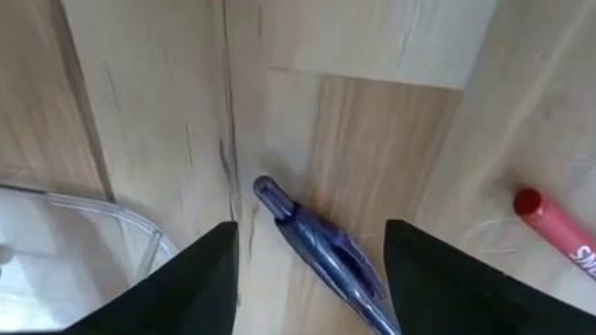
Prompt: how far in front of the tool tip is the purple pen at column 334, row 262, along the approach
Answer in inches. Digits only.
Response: 0.6

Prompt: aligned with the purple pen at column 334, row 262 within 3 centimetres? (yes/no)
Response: yes

